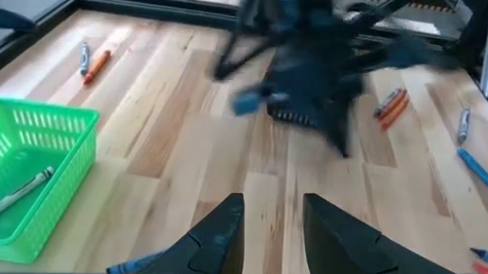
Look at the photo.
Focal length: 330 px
(1) To set a cup down right next to the blue crayon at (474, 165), which side of the image should it go on, right or left?
Solution: right
(2) If the image centre were the origin and the x-axis pointed left, would the blue crayon's x value be negative or positive?
Solution: negative
(3) Which way should I slide the picture under the crop box to centre the green basket at (24, 135), right or left?
Solution: right
